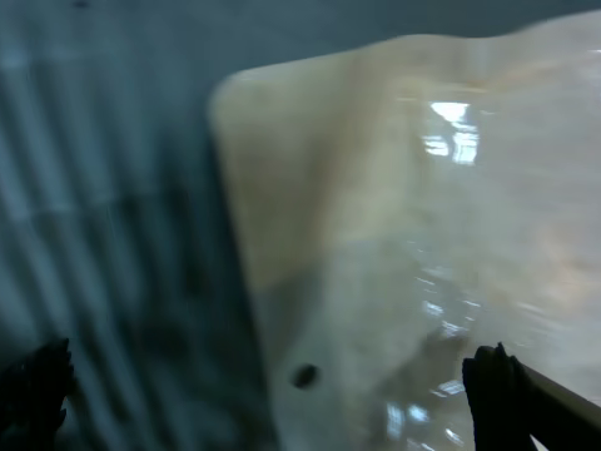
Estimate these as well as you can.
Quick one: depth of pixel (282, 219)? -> 0.118 m
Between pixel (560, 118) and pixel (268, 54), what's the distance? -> 0.088 m
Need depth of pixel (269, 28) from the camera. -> 0.104 m
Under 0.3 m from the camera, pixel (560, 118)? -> Yes
